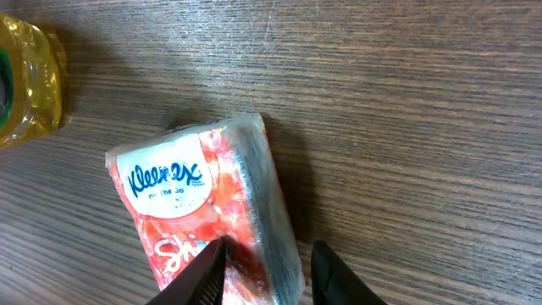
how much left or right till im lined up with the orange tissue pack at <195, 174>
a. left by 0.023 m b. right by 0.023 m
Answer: a. left by 0.023 m
